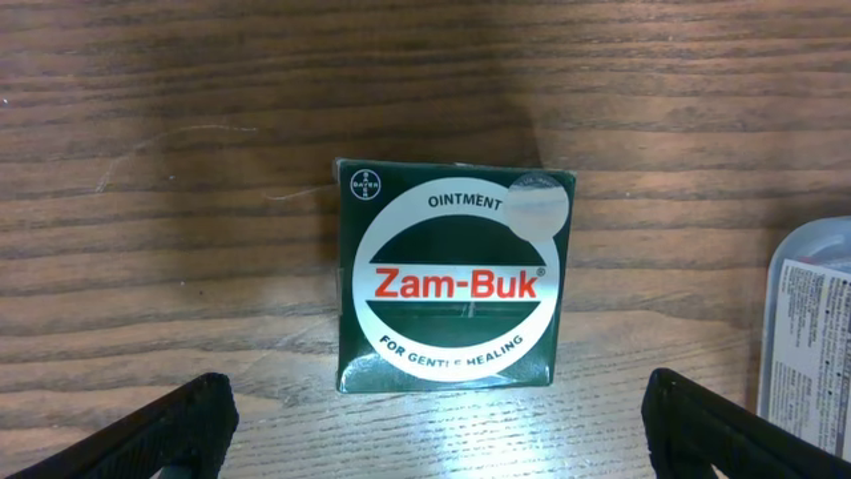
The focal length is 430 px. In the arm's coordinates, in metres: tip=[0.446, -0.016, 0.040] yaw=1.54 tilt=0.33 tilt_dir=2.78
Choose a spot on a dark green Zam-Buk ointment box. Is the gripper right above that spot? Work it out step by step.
Dark green Zam-Buk ointment box: at (454, 277)
Spot straight below the gripper: (417, 356)
Gap right in the picture ≈ 0.009 m
Gap up in the picture ≈ 0.021 m
Picture right, in the arm's axes = (cos(yaw), sin(yaw)) = (cos(1.54), sin(1.54)) = (0.031, 1.000)
Picture up, in the arm's axes = (-sin(yaw), cos(yaw)) = (-1.000, 0.031)
Move = gap right × picture right + gap up × picture up = 0.009 × (0.031, 1.000) + 0.021 × (-1.000, 0.031) = (-0.021, 0.010) m
New position = tip + move = (0.446, -0.016) + (-0.021, 0.010) = (0.425, -0.006) m
Length of the move = √((-0.021)² + 0.010²) = 0.023 m
Lined up (within 0.02 m)? 0.023 ≥ 0.02, so no
